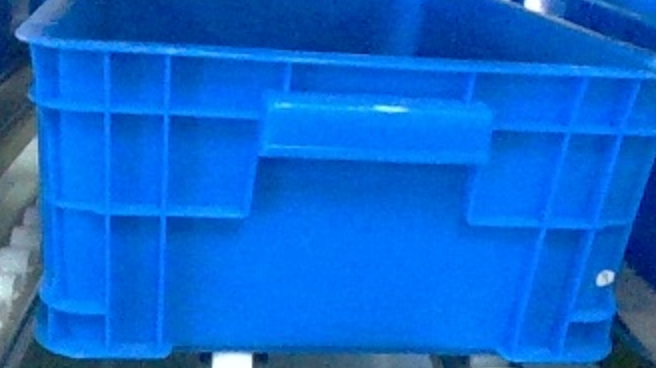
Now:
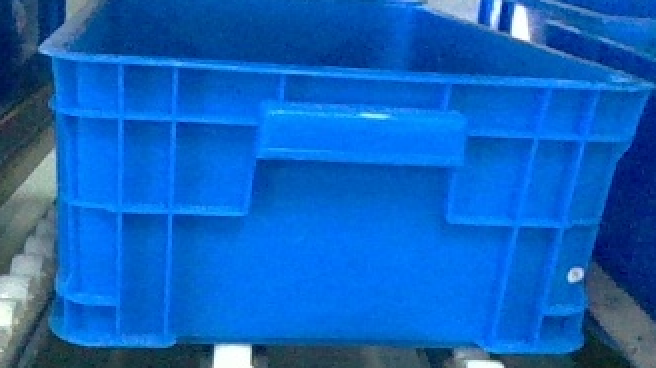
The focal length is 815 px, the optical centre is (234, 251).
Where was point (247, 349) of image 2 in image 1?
[247, 357]
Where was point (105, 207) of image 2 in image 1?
[91, 208]
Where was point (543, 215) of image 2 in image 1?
[572, 215]
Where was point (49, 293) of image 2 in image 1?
[33, 294]
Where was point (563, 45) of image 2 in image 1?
[584, 18]
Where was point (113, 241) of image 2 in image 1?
[100, 245]
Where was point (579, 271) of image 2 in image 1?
[609, 273]
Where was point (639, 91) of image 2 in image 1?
out of view
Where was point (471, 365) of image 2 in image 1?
out of view
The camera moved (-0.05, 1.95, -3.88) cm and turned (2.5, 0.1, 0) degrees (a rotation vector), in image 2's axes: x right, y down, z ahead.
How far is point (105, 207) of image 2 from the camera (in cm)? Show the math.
Same point in image 1: (91, 208)
Lens distortion: small
Corrected for the turn = (91, 208) rotated by (-2.5, -0.1, 0) degrees = (90, 244)
Parallax in y = 244 - 207 = 37 px
Pixels from centre = 244 - 251 = -7 px
Depth = (focal length * move down - pixels from centre * move ahead) / parallax = (815 * 1.95 - (-7) * (-3.88)) / 37 = (1589.25 - 27.16) / 37 = 1562.09 / 37 = 42.2 cm
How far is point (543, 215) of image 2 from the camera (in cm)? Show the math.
Same point in image 1: (572, 215)
Lens distortion: small
Corrected for the turn = (572, 215) rotated by (-2.5, -0.1, 0) degrees = (570, 251)
Parallax in y = 251 - 215 = 36 px
Pixels from centre = 251 - 251 = 0 px
Depth = (focal length * move down - pixels from centre * move ahead) / parallax = (815 * 1.95 - 0 * (-3.88)) / 36 = (1589.25 - 0) / 36 = 1589.25 / 36 = 44.1 cm
